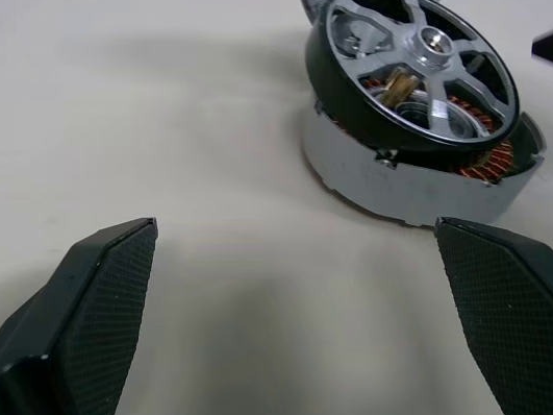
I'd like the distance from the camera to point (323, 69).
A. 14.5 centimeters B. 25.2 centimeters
A
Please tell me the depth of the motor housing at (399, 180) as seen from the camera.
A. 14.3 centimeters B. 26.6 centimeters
A
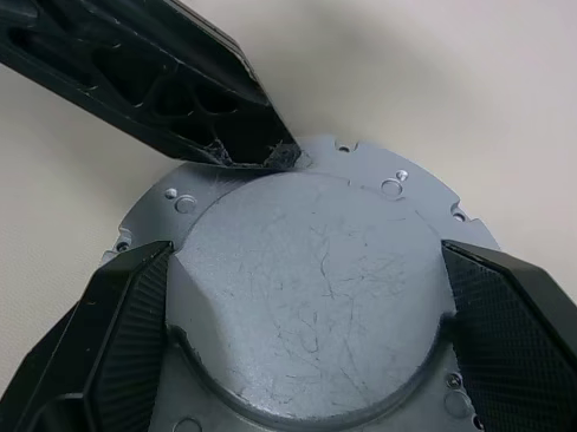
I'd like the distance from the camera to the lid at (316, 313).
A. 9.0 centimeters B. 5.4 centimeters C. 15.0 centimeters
A
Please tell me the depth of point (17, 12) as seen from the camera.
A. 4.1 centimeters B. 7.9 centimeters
B
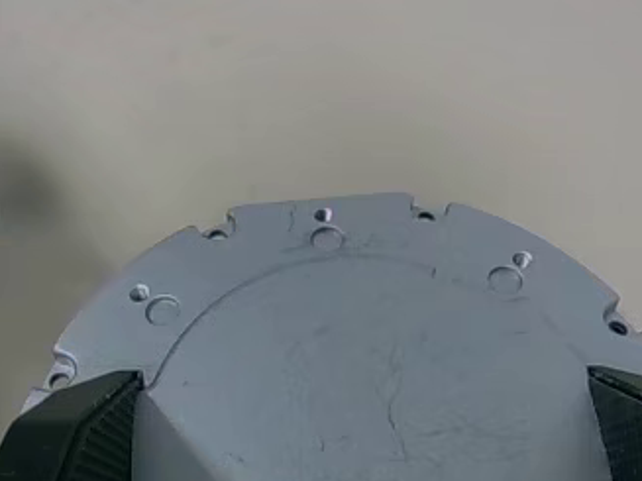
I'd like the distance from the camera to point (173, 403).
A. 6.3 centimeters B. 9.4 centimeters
B
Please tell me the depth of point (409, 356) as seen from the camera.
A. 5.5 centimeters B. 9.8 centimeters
B
